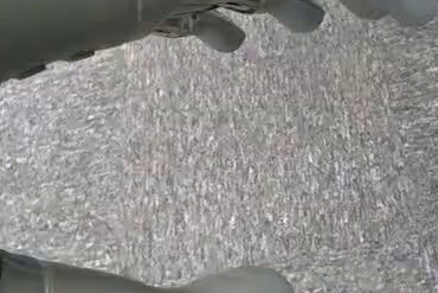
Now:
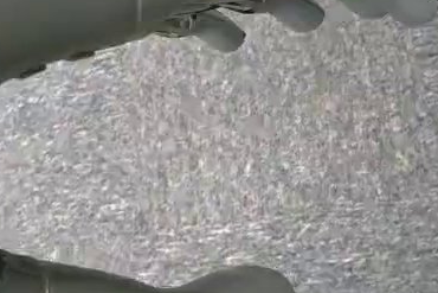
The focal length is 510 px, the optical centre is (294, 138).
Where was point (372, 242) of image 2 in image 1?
[355, 290]
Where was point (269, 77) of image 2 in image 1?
[253, 133]
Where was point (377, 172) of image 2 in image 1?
[358, 221]
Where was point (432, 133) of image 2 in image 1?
[410, 181]
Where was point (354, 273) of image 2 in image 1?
out of view
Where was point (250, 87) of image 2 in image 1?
[235, 142]
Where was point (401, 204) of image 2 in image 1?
[383, 251]
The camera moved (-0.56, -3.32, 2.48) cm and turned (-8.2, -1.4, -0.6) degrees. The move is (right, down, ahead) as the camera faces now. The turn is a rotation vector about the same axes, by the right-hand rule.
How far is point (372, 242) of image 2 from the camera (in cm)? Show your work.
Match in image 1: (355, 290)
Lens distortion: small
Corrected for the turn = (355, 290) rotated by (8.2, 1.4, 0.6) degrees = (364, 214)
Disparity in y = 214 − 242 = -28 px
Pixels from centre = 214 − 138 = 76 px
Depth = (focal length × move down − pixels from centre × move ahead) ÷ disparity = (510 × (-3.32) − 76 × 2.48) ÷ (-28) = (-1693.2 − 188.48) ÷ (-28) = -1881.68 ÷ (-28) = 67.2 cm
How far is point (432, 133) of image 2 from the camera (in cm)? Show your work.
Match in image 1: (410, 181)
Lens distortion: small
Corrected for the turn = (410, 181) rotated by (8.2, 1.4, 0.6) degrees = (423, 109)
Disparity in y = 109 − 133 = -24 px
Pixels from centre = 109 − 138 = -29 px
Depth = (focal length × move down − pixels from centre × move ahead) ÷ disparity = (510 × (-3.32) − (-29) × 2.48) ÷ (-24) = (-1693.2 − (-71.92)) ÷ (-24) = -1621.28 ÷ (-24) = 67.6 cm
